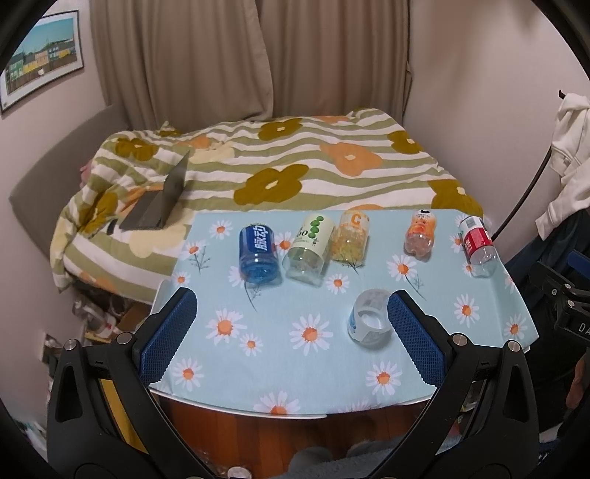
Q: If you covered the right half of this photo with your hand, would most of the laptop @ <150, 213> still be visible?
[A] yes
[B] no
A: [A]
Q: If a robot cleared objects in order of distance from the camera, nearest first, would the laptop @ <150, 213> be cleared before the plastic bottle @ <304, 261>?
[A] no
[B] yes
A: [A]
Q: If the plastic bottle @ <304, 261> rolls and bumps the laptop @ <150, 213>, does the laptop @ <150, 213> get pushed right or left as the camera sees it?
[A] right
[B] left
A: [B]
Q: When rendering a z-buffer whose values increase with distance from the camera, which has the smaller value, the plastic bottle @ <304, 261> or the laptop @ <150, 213>?
[A] the plastic bottle
[B] the laptop
A: [A]
